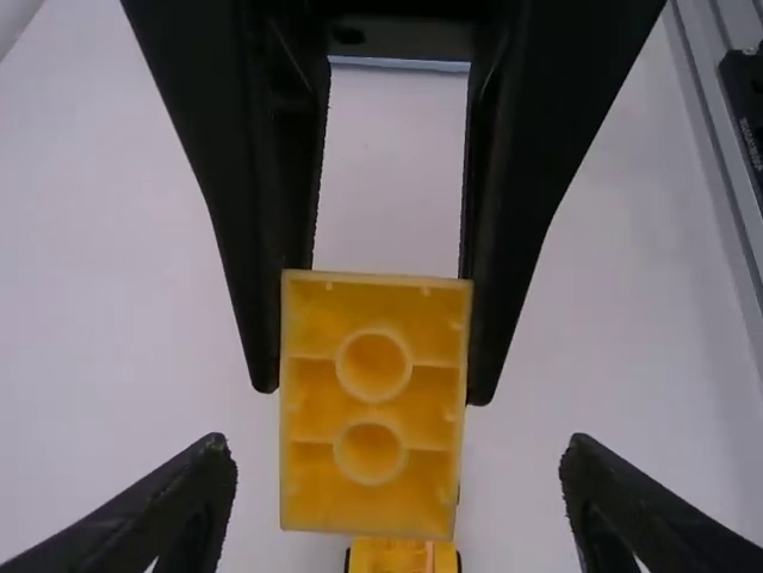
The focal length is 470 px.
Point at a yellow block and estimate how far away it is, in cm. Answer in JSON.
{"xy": [374, 345], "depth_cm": 8.1}
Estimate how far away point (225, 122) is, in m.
0.063
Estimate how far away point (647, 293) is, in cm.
33.9
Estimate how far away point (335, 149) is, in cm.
40.6
